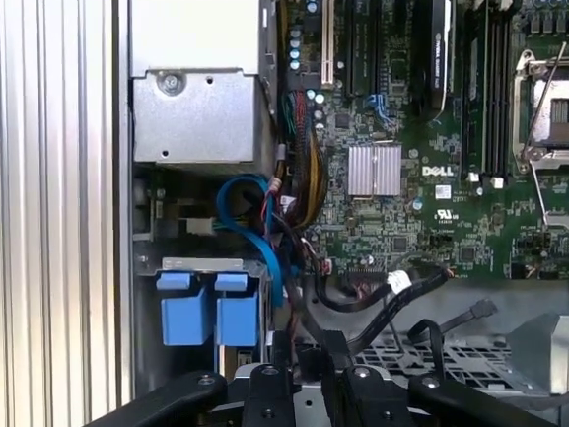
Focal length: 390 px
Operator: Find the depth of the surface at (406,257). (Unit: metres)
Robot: 0.337 m
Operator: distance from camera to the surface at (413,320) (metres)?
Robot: 0.348 m
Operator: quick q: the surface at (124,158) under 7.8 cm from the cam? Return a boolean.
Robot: false
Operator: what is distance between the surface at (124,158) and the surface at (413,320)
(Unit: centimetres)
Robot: 27.8 cm
